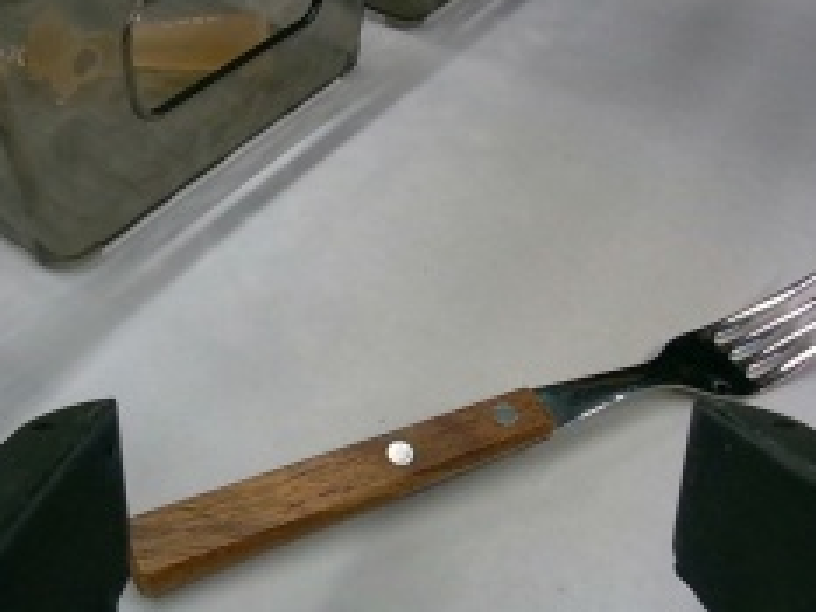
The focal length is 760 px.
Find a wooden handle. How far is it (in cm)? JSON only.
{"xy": [236, 519], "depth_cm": 15.7}
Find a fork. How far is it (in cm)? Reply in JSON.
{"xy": [744, 354], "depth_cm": 20.6}
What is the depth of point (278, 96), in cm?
25.1
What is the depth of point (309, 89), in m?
0.266
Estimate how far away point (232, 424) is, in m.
0.184
